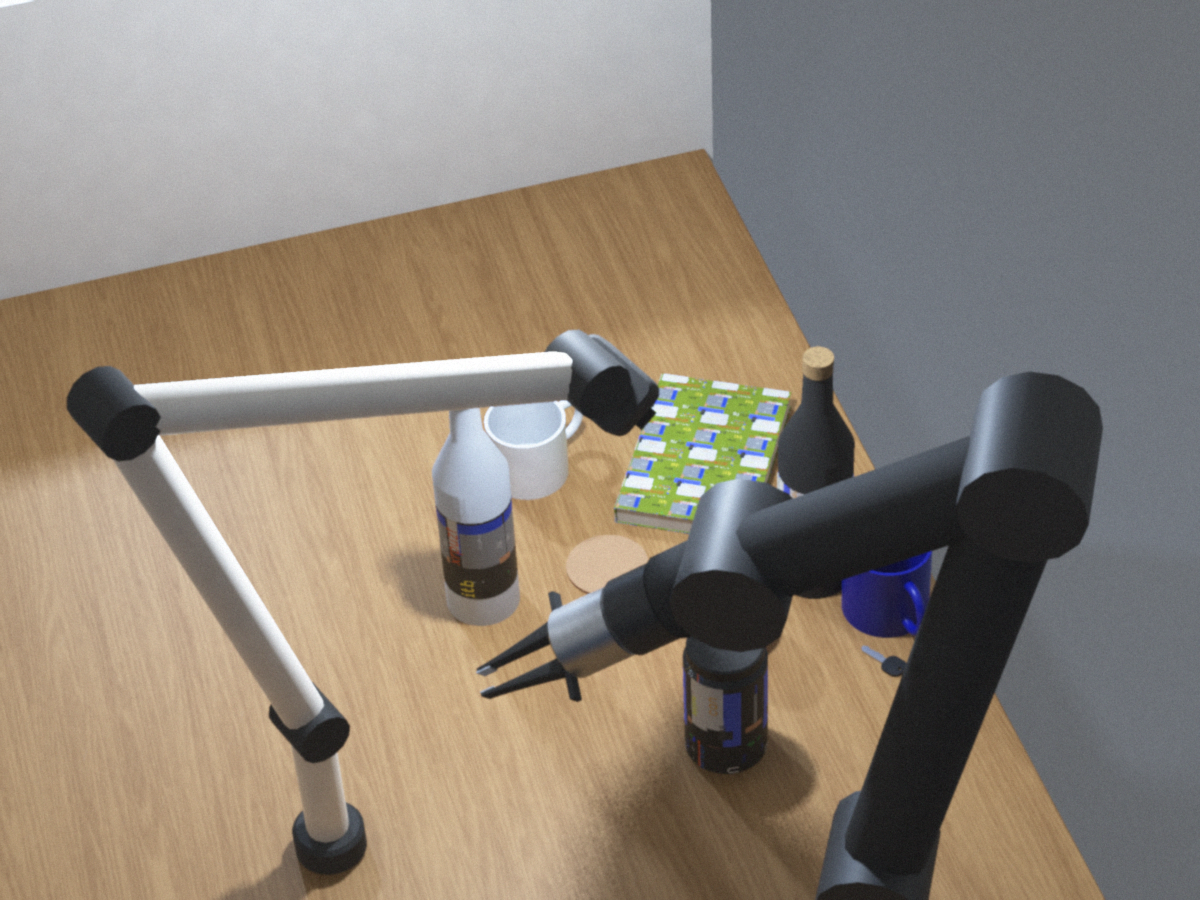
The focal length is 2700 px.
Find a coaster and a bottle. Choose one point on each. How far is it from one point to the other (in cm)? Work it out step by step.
Coaster: pixel (602, 561), depth ≈ 282.4 cm
Bottle: pixel (475, 524), depth ≈ 266.8 cm
Offset across the image ≈ 13.3 cm
Depth offset = 282.4 - 266.8 = 15.6 cm
Distance = √(offset across the image² + depth offset²) = √(13.3² + 15.6²) = 20.5 cm
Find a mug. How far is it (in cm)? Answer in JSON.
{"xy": [533, 445], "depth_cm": 284.8}
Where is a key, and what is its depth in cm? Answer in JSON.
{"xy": [887, 663], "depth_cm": 270.8}
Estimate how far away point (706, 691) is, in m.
2.53
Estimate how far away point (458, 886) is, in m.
2.54
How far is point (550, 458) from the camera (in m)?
2.87
